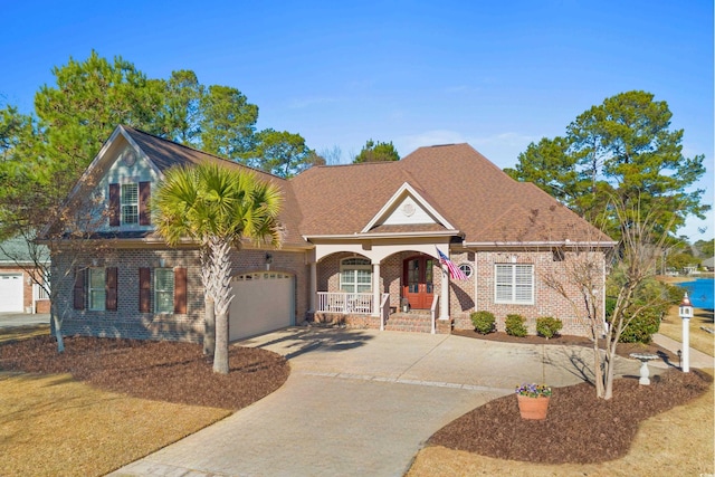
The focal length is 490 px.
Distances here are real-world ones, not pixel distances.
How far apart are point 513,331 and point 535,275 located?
240cm

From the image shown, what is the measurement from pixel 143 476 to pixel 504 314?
50.5 feet

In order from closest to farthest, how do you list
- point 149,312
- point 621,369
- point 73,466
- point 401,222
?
point 73,466 < point 621,369 < point 149,312 < point 401,222

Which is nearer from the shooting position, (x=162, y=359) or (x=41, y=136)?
(x=162, y=359)

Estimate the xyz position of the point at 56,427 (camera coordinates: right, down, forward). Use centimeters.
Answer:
(-531, 333, 869)

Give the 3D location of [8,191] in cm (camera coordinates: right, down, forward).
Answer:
(-1319, -177, 1861)

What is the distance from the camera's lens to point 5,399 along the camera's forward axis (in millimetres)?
10445

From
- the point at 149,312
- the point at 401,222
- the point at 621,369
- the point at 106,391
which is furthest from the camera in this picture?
the point at 401,222

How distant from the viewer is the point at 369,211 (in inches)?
864

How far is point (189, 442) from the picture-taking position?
8.08 metres

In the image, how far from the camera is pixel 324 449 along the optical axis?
7797 millimetres

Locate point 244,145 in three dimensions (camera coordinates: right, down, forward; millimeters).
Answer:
(-10799, -8831, 46906)

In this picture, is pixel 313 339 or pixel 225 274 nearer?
pixel 225 274

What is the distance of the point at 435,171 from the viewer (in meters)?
25.1

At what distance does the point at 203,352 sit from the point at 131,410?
501 cm

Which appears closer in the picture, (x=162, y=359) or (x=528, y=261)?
(x=162, y=359)

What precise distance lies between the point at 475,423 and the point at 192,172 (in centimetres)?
833

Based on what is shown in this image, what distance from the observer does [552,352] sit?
52.0 ft

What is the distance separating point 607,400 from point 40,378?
43.1 feet

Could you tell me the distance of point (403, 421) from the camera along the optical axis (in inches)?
360

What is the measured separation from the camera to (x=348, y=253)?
2288 centimetres

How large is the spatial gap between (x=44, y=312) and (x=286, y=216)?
16718mm

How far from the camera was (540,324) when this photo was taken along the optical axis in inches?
721
